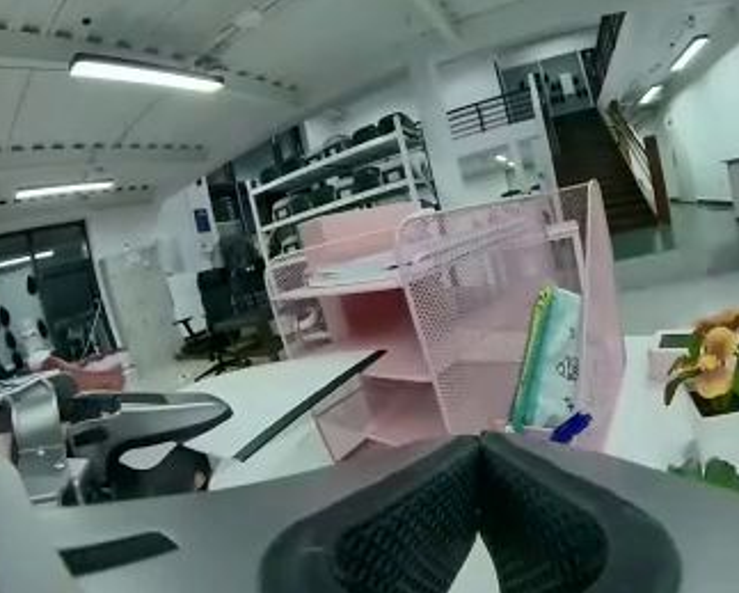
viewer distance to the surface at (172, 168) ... 4.74 meters
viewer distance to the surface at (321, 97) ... 3.60 meters
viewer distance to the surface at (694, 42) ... 2.08 meters
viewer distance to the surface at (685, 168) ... 3.50 meters
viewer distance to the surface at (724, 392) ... 0.17 meters
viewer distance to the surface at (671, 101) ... 3.39 meters
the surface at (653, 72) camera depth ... 3.05 meters
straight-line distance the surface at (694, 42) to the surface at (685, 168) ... 2.10 meters
